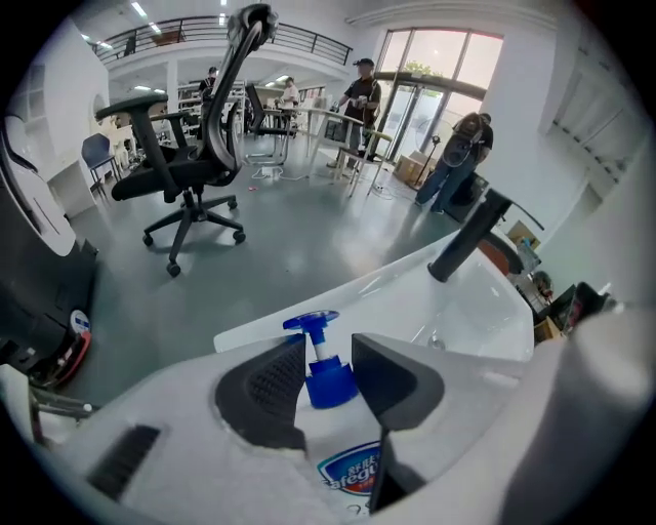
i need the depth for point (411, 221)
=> It's about 1593 mm away.
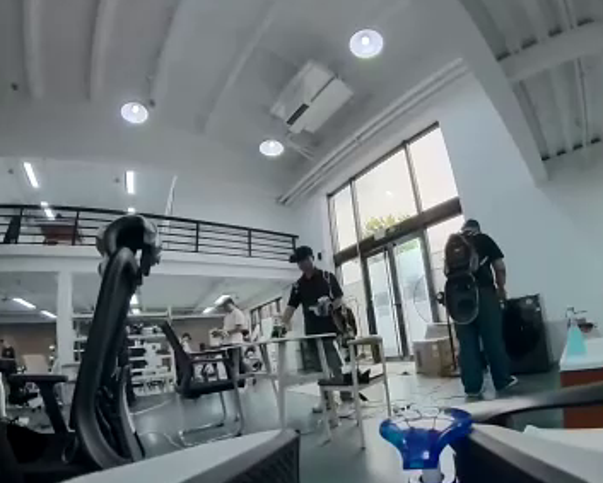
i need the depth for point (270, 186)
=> It's about 7681 mm away.
